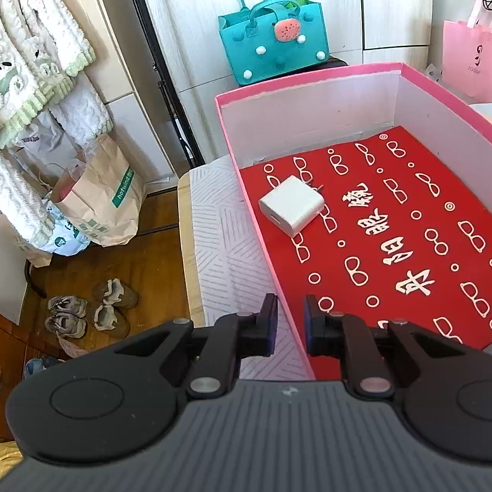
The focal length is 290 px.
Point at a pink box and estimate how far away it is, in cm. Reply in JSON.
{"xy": [475, 119], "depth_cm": 19.9}
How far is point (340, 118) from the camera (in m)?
0.29
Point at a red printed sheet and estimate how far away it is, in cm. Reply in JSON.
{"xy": [401, 243], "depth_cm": 23.3}
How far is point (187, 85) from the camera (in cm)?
86.7
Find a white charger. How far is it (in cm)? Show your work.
Location: (293, 206)
Edges: (272, 222), (310, 187)
Apparent size = sqrt((310 - 272)^2 + (222 - 187)^2) = 52 px
Physical size ≈ 4.7 cm
Distance = focal length * physical size / apparent size = 290 * 4.7 / 52 = 26.2 cm
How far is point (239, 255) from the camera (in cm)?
25.5
